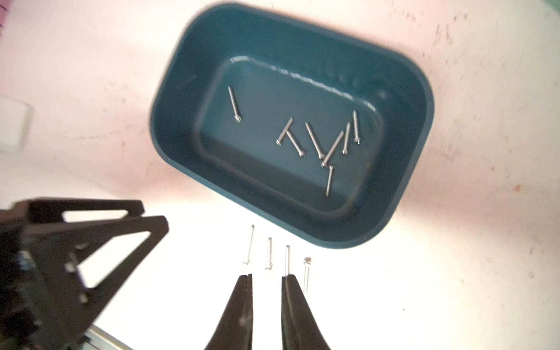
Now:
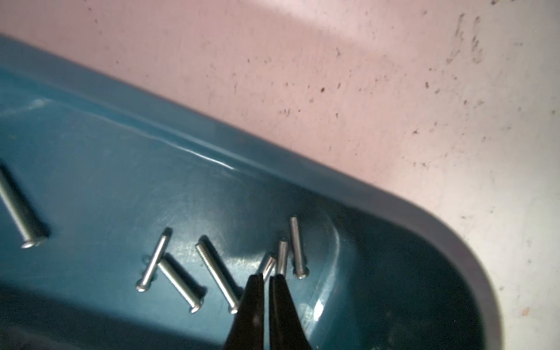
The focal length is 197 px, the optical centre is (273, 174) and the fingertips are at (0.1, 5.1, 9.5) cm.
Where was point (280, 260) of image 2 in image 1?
[347, 134]
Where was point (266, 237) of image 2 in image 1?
[339, 124]
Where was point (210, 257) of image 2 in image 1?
[311, 131]
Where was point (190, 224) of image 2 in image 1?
[302, 116]
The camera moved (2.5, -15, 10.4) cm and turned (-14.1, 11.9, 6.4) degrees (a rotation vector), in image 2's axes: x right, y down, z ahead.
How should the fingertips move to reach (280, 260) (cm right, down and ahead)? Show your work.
Match in image 1: (347, 134)
Lens distortion: small
Without the rotation = (347, 134) rotated by (14.1, -11.9, -6.4) degrees = (300, 77)
Disparity in y = 77 − 260 = -183 px
Pixels from centre = 77 − 174 = -97 px
Depth = (focal length × move down − pixels from centre × move ahead) ÷ disparity = (197 × (-15) − (-97) × 10.4) ÷ (-183) = (-2955 − (-1008.8)) ÷ (-183) = -1946.2 ÷ (-183) = 10.6 cm
Right of the camera ≈ 0.4 cm
Down from the camera ≈ 4.4 cm
Offset = (right, down, depth) − fingertips = (0.4, 4.4, 10.6) − (0.1, 5.1, 9.5) = (0.3, -0.7, 1.1) cm
Is that point where the fingertips would close? maybe
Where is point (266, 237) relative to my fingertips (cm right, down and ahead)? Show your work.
Match in image 1: (339, 124)
Lens distortion: small
Without the rotation = (339, 124) rotated by (14.1, -11.9, -6.4) degrees = (291, 66)
Disparity in y = 66 − 237 = -171 px
Pixels from centre = 66 − 174 = -108 px
Depth = (focal length × move down − pixels from centre × move ahead) ÷ disparity = (197 × (-15) − (-108) × 10.4) ÷ (-171) = (-2955 − (-1123.2)) ÷ (-171) = -1831.8 ÷ (-171) = 10.7 cm
Right of the camera ≈ -0.4 cm
Down from the camera ≈ 3.2 cm
Offset = (right, down, depth) − fingertips = (-0.4, 3.2, 10.7) − (0.1, 5.1, 9.5) = (-0.5, -1.9, 1.2) cm
Is that point where the fingertips would close? no
